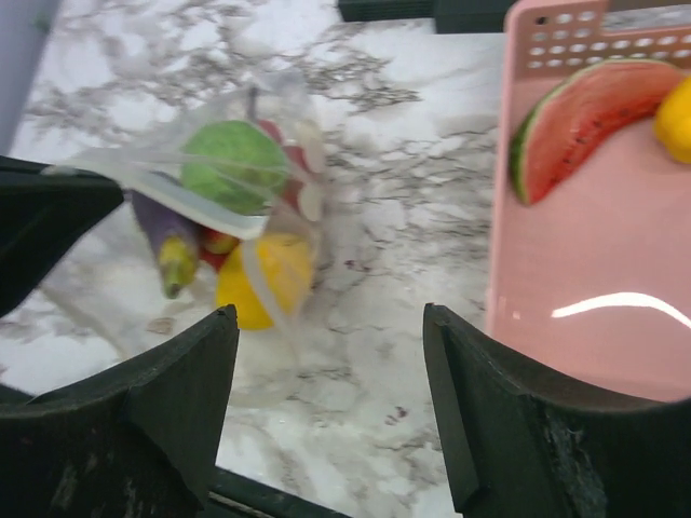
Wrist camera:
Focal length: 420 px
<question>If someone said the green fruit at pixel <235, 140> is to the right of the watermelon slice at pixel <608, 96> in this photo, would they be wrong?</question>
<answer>yes</answer>
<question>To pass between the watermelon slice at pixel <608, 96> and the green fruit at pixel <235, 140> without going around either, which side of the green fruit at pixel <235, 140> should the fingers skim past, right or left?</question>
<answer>right</answer>
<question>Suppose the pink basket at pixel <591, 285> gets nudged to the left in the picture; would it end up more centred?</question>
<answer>yes</answer>
